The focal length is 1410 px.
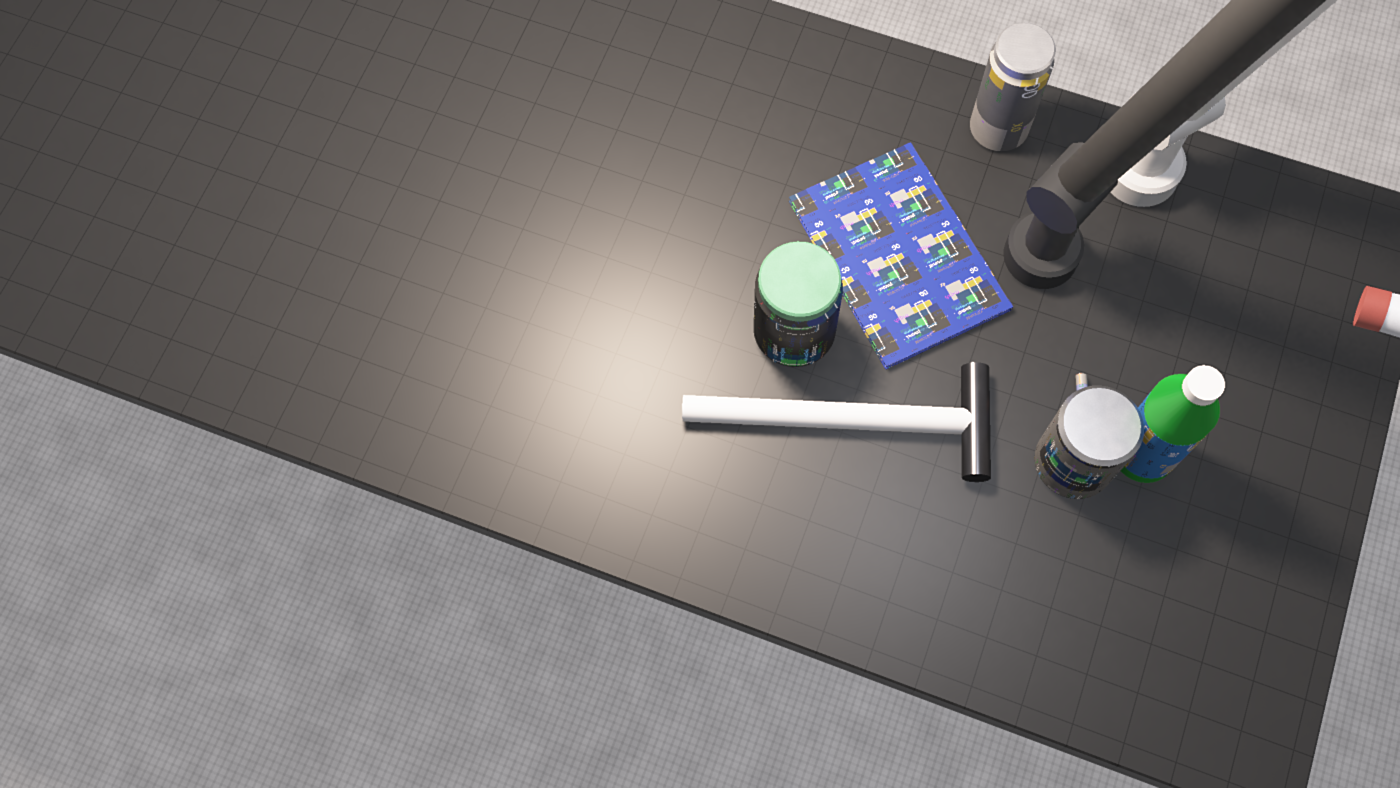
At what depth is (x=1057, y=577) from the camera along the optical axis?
1.282 m

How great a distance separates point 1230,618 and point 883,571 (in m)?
0.312

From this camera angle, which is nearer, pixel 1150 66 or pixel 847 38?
pixel 847 38

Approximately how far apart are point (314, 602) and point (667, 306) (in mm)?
1075

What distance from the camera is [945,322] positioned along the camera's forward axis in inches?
53.58

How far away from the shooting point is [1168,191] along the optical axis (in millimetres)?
1386

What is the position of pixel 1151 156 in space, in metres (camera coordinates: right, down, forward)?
(0.433, -0.228, 1.348)

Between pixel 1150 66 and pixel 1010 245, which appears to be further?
pixel 1150 66

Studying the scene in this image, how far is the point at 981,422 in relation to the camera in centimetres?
130.7

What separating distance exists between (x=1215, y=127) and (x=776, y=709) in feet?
4.161

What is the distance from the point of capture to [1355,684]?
2.118 meters

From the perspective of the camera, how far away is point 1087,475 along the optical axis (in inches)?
48.64

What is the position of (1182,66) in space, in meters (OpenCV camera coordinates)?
(0.346, -0.235, 1.009)

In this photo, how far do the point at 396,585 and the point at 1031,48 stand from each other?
4.404 ft

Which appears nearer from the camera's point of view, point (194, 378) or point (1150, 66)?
point (194, 378)

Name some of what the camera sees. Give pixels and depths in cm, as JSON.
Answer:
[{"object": "hammer", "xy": [870, 417], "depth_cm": 131.3}, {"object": "bottle", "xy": [1175, 422], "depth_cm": 118.1}]

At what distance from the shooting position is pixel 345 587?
7.232 ft

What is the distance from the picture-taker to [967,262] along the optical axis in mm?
1383
